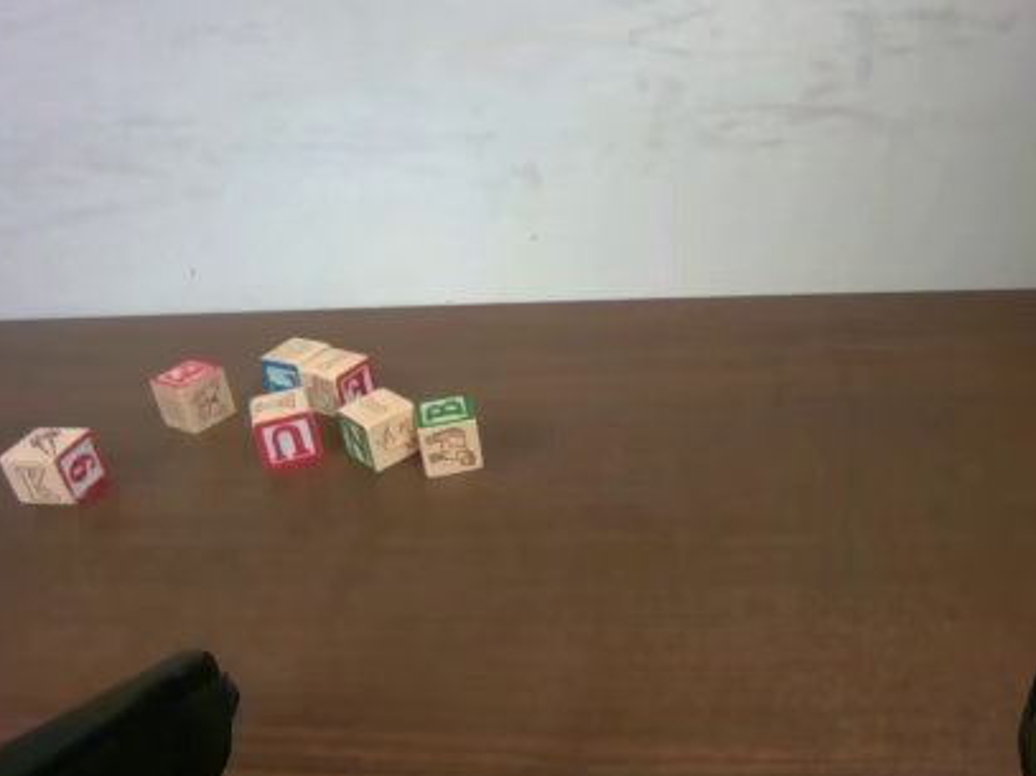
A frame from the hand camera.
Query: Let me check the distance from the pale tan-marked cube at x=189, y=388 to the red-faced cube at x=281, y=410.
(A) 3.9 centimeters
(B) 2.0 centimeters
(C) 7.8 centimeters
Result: C
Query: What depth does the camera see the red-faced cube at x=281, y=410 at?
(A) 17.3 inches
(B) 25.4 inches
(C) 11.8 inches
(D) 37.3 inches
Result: A
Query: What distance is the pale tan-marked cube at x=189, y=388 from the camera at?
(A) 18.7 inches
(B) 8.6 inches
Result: A
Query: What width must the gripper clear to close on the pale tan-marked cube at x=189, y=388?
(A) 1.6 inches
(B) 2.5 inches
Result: A
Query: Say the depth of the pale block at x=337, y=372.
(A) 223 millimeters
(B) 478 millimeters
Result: B
